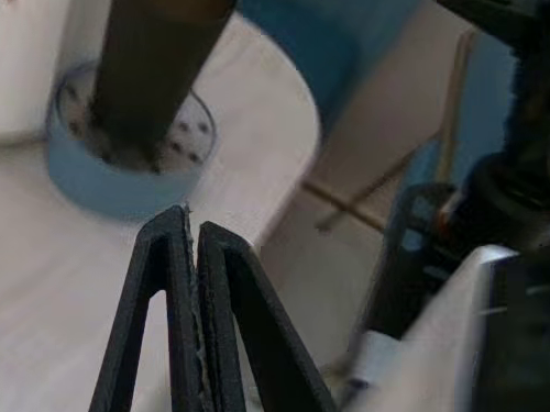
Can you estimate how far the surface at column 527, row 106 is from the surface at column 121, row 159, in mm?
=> Approximately 298 mm
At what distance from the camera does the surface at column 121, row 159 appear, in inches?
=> Approximately 19.3 in
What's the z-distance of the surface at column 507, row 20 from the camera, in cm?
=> Approximately 56.7 cm
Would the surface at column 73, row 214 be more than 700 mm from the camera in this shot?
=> No
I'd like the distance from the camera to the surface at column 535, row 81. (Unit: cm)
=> Approximately 56.5 cm
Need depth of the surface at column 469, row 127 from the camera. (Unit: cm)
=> Approximately 105.5 cm
